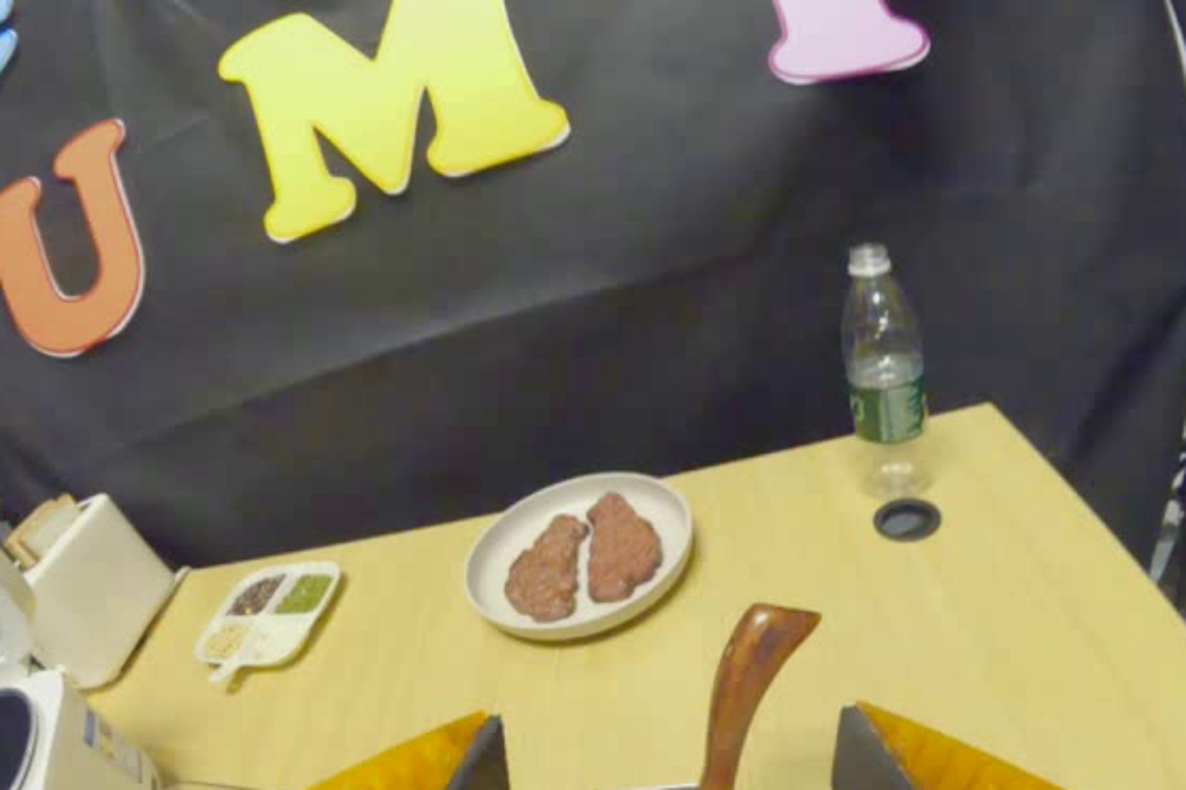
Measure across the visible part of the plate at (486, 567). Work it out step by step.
Physical size ≈ 20.7 cm
Edge pixels: (466, 595), (690, 520)
Apparent size = √((690 − 466)² + (595 − 520)²) = 236 px
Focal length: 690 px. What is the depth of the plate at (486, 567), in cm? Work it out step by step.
Depth = focal length × physical size / apparent size = 690 × 20.7 / 236 = 60.5 cm
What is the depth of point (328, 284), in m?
0.68
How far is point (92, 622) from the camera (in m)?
0.56
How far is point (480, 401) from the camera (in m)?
0.74
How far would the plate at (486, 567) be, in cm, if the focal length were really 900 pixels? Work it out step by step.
Depth = focal length × physical size / apparent size = 900 × 20.7 / 236 = 78.9 cm
